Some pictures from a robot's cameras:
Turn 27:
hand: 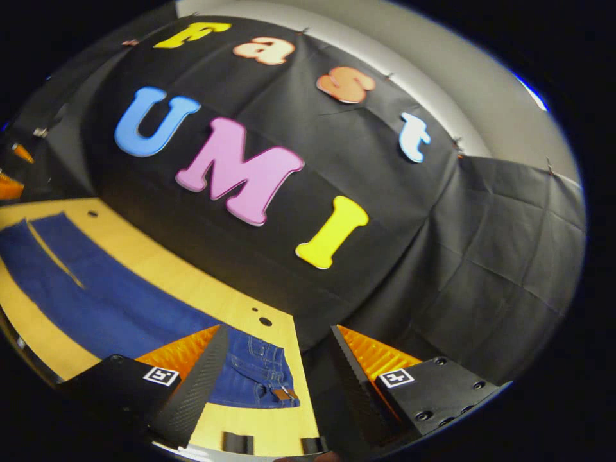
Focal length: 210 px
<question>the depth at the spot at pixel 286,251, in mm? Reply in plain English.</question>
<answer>Roughly 780 mm.</answer>
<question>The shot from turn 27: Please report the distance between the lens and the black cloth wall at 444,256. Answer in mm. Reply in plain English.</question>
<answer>Roughly 778 mm from the viewpoint.</answer>
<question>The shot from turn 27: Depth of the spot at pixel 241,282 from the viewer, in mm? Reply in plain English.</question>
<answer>The depth is 799 mm.</answer>
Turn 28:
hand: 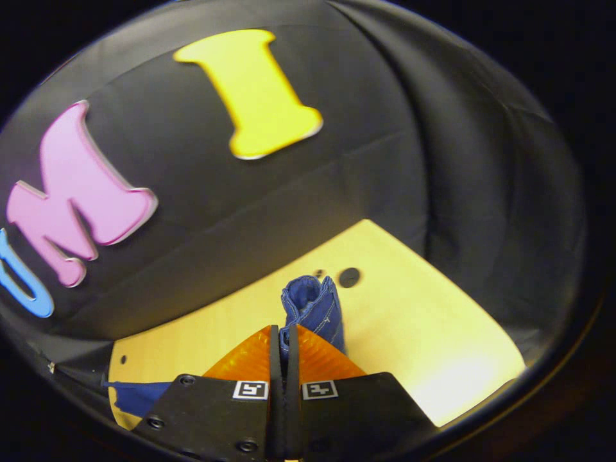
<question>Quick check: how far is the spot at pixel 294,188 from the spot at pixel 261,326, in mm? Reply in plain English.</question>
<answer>320 mm or so.</answer>
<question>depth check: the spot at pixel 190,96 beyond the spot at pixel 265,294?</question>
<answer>No</answer>
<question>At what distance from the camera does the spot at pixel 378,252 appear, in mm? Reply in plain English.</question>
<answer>Its depth is about 428 mm.</answer>
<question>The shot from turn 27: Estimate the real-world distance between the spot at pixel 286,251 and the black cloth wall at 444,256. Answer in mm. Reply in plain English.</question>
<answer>704 mm or so.</answer>
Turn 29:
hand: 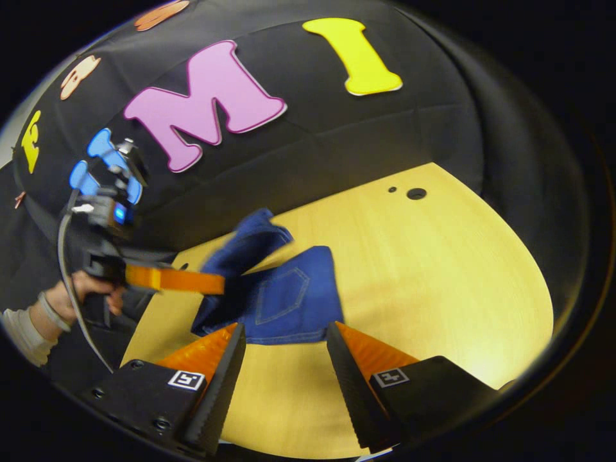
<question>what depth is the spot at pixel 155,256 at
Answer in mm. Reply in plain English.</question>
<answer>Around 735 mm.</answer>
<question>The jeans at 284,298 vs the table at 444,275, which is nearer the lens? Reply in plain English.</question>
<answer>The table, by the look of it.</answer>
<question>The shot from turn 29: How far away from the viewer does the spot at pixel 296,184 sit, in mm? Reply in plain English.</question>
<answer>It's about 597 mm away.</answer>
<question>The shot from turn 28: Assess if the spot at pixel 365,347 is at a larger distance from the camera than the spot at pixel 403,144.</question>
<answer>No</answer>
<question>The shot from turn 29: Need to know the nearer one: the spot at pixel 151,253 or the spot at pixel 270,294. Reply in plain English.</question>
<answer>the spot at pixel 270,294</answer>
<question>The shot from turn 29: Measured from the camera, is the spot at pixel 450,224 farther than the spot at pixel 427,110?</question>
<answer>No</answer>
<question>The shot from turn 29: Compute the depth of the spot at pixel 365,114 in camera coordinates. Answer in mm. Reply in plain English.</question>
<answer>Around 442 mm.</answer>
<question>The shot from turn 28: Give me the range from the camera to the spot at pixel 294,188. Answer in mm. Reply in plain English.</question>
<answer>About 394 mm from the camera.</answer>
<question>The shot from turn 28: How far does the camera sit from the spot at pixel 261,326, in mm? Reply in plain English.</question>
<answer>365 mm, roughly.</answer>
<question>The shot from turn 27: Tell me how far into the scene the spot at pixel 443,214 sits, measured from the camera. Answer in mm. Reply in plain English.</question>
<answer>845 mm or so.</answer>
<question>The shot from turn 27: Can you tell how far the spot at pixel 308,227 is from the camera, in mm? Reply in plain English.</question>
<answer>It's about 771 mm away.</answer>
